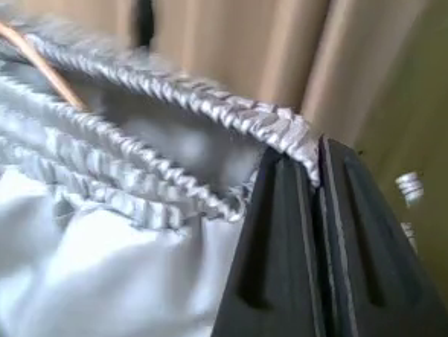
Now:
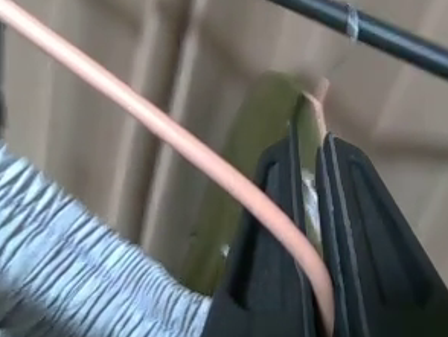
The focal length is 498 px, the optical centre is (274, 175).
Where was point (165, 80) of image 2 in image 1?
out of view
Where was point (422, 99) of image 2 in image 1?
out of view
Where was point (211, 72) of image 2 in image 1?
out of view
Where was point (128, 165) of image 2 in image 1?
[277, 78]
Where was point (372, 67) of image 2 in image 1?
out of view
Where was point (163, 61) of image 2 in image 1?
out of view
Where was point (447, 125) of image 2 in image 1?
out of view
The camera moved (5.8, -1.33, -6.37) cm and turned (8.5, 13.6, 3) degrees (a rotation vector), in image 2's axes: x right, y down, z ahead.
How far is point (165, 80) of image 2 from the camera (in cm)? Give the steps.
Same point in image 1: out of view, so can't triangulate
Depth ≈ 70.7 cm
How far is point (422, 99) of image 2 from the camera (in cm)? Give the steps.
Same point in image 1: out of view, so can't triangulate
Depth ≈ 56.8 cm
